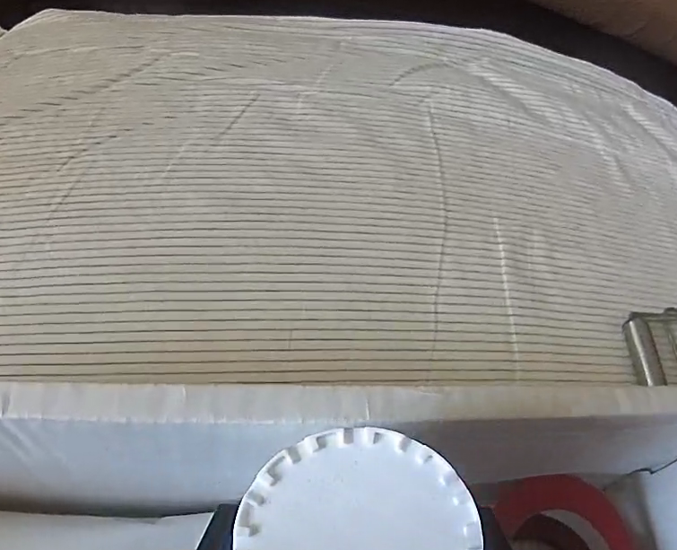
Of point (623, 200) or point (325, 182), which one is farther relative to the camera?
point (623, 200)

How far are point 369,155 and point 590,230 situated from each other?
0.141 meters

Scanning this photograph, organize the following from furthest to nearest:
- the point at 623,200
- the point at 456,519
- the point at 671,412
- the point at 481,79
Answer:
the point at 481,79
the point at 623,200
the point at 671,412
the point at 456,519

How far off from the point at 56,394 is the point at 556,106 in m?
0.380

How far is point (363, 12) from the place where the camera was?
82.5cm

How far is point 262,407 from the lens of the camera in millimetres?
112

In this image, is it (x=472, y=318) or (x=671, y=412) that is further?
(x=472, y=318)

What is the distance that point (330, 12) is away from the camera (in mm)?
826

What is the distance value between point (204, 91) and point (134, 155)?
6.5 centimetres

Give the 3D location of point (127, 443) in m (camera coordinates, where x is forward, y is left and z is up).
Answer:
(0.116, 0.049, -0.037)

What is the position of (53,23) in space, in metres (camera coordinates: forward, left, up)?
(0.345, 0.211, 0.197)

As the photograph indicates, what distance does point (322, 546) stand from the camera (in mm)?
82

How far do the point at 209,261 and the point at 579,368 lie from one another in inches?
7.35

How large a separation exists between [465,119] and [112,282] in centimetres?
23.7

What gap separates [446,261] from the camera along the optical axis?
0.274 metres

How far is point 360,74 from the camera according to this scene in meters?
0.348

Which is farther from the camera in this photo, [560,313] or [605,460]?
[560,313]

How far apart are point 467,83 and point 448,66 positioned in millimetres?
20

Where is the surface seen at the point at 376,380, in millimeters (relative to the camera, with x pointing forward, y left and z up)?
(230, -16, -45)

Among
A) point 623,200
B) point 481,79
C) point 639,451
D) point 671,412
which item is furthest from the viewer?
point 481,79

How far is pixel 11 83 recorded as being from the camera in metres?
0.301

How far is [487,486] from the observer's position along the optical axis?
178mm

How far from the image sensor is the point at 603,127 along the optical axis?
0.379 meters
